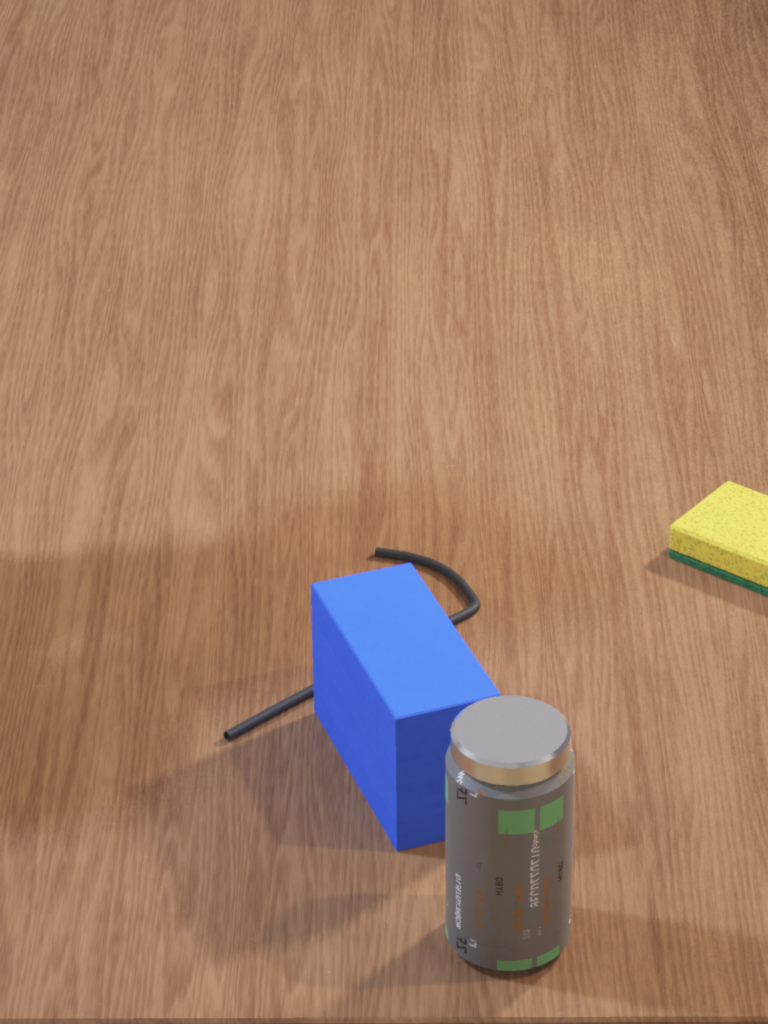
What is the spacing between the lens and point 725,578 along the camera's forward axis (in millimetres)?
1939

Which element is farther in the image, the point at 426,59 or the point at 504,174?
the point at 426,59

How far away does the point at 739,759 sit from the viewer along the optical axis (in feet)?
5.848

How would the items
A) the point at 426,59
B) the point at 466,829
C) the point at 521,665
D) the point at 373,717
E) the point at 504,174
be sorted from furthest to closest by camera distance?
the point at 426,59
the point at 504,174
the point at 521,665
the point at 373,717
the point at 466,829

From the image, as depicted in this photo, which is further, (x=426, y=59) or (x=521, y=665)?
(x=426, y=59)

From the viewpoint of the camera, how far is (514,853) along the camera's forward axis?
1576 mm

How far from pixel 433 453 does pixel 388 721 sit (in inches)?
16.88

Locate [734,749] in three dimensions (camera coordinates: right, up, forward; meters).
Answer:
(0.206, -0.140, 1.791)

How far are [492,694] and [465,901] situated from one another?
0.130m

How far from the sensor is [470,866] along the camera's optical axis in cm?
159.0

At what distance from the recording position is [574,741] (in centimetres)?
179.9

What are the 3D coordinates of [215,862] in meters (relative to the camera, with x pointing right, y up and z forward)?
(-0.094, -0.197, 1.708)

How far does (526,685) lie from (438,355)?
408 millimetres

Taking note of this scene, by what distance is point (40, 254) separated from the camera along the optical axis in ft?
7.634

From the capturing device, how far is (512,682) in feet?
6.069

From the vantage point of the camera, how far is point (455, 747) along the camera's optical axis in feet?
5.141

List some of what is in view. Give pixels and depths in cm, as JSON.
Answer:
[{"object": "block", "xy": [392, 693], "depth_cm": 168.2}]

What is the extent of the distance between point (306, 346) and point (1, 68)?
0.561 m
